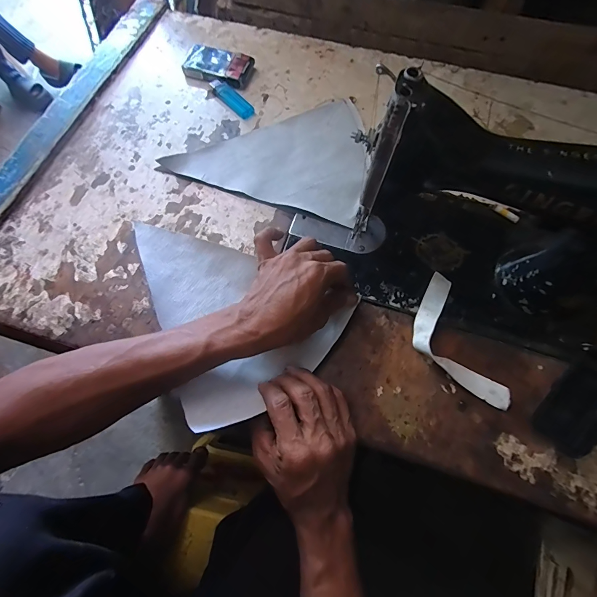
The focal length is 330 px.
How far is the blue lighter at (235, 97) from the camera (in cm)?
50.1
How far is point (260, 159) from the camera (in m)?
0.463
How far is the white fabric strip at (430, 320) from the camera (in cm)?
36.5
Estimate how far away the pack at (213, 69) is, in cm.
52.0
